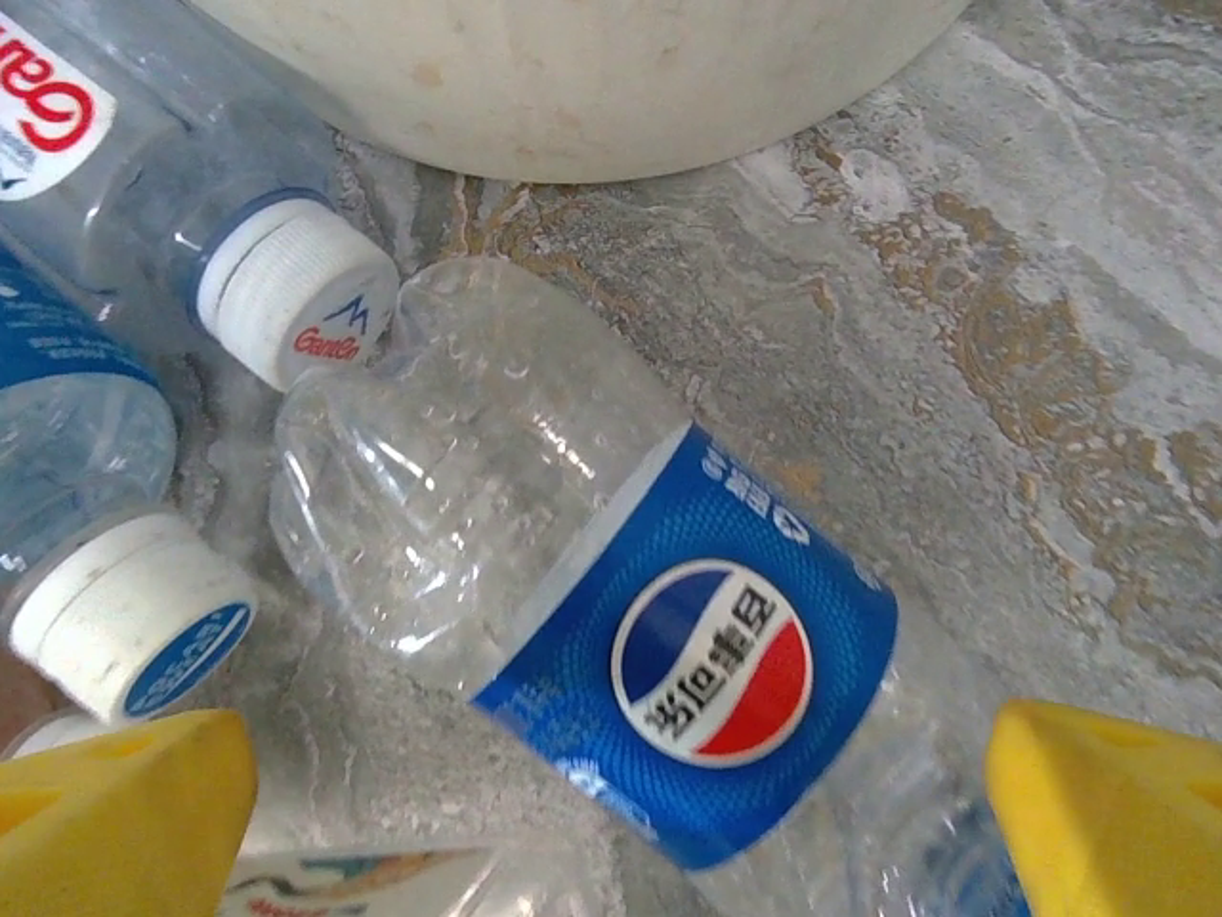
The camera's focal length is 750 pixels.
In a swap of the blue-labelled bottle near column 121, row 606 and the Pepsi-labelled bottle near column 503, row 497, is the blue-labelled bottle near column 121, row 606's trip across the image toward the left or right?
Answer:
right
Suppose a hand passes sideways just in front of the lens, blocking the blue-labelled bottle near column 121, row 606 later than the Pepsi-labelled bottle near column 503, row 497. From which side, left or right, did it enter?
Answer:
right
